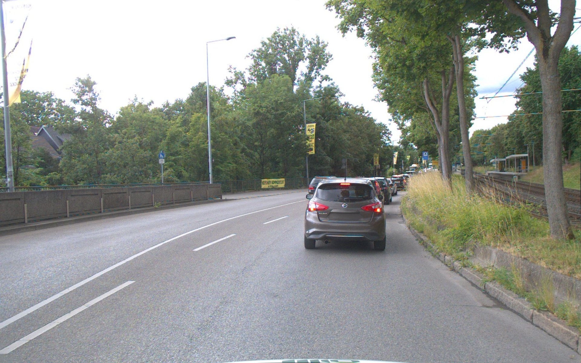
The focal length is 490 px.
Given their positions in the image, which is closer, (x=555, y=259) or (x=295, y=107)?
(x=555, y=259)

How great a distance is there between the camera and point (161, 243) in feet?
37.0

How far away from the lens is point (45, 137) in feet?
249

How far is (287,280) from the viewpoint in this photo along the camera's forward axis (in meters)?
7.44

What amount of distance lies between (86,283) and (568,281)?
6.29 meters

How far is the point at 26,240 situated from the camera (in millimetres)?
11648

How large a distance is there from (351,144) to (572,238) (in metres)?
72.1

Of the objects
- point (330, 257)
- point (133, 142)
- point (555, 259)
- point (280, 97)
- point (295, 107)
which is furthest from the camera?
point (280, 97)

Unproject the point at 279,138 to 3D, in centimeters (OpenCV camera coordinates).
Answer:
(-190, -465, 5917)

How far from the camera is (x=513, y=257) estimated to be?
703cm

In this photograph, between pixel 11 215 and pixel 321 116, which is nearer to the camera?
pixel 11 215

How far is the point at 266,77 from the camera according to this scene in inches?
2848

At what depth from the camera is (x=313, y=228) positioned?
10168 millimetres

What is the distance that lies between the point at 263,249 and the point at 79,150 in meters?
26.4

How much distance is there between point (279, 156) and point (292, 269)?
161 ft

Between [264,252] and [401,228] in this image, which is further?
[401,228]

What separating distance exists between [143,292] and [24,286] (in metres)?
1.79

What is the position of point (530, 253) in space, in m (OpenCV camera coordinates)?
(3.50, 1.06, 7.27)

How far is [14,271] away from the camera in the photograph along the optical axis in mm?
8007

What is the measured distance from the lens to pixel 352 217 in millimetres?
10097

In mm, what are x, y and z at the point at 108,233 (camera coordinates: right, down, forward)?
(-5114, 1440, 13345)

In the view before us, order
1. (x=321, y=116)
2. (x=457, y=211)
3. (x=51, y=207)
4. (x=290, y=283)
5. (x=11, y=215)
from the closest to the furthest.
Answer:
(x=290, y=283) < (x=457, y=211) < (x=11, y=215) < (x=51, y=207) < (x=321, y=116)

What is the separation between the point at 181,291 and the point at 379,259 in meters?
4.17
